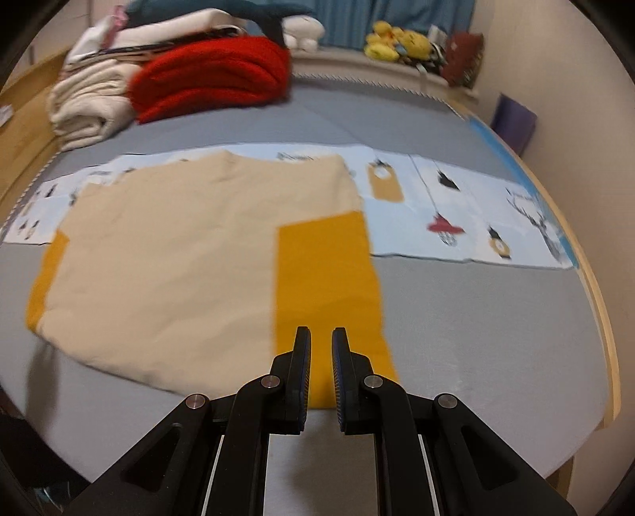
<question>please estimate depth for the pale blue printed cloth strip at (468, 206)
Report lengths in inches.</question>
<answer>Roughly 17.7 inches</answer>
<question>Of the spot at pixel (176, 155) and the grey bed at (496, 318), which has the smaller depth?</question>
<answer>The grey bed at (496, 318)</answer>
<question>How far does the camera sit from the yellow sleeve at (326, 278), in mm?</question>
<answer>Roughly 286 millimeters</answer>
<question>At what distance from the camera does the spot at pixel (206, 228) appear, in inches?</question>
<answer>Roughly 12.5 inches</answer>
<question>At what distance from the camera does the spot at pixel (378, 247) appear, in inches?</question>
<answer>Roughly 14.3 inches</answer>
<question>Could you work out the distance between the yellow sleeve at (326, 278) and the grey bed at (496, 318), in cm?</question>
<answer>Roughly 28.3 centimeters</answer>
